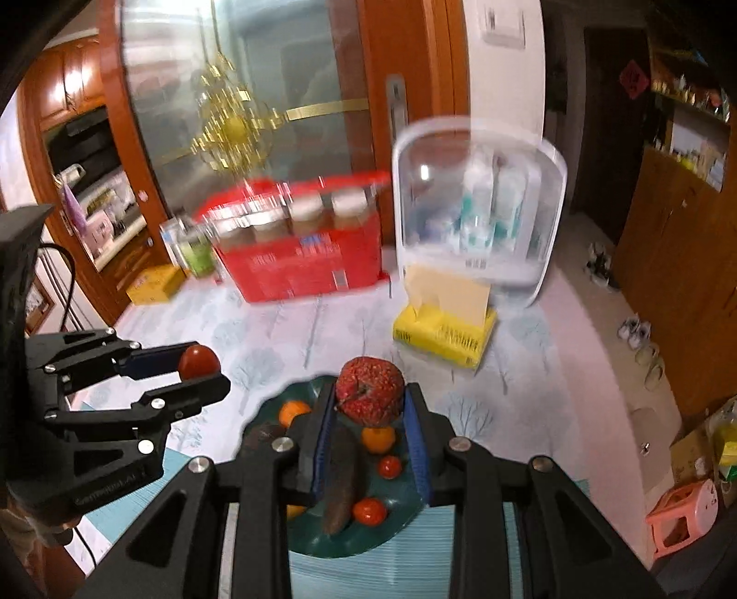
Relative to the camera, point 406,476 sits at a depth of 280 millimeters.
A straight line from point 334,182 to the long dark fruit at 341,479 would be 398 millimeters long.
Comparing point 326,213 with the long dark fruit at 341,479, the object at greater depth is point 326,213.
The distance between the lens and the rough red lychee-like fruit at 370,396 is 104 millimeters.
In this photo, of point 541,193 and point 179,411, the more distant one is point 541,193.
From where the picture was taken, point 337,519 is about 238 millimeters away.
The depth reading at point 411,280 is 406 millimeters.
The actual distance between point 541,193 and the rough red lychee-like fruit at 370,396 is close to 379 millimeters.
